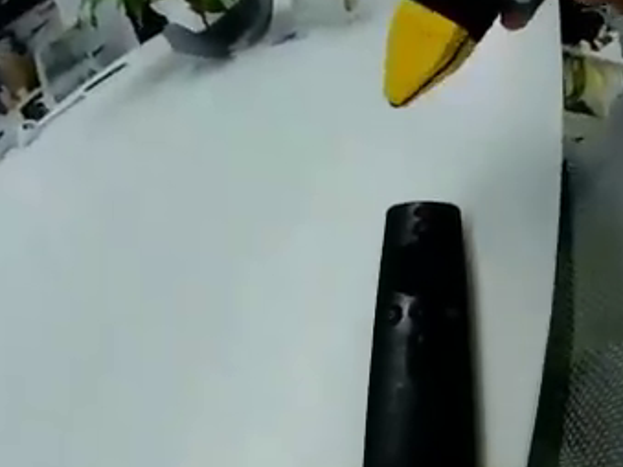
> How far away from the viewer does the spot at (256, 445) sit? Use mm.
136 millimeters
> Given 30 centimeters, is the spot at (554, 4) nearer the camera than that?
nope
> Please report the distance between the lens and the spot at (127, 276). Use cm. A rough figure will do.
23 centimeters
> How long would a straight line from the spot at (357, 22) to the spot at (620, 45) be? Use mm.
875 millimeters
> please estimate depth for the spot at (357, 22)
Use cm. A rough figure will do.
52 centimeters
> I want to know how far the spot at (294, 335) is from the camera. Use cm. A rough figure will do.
17 centimeters
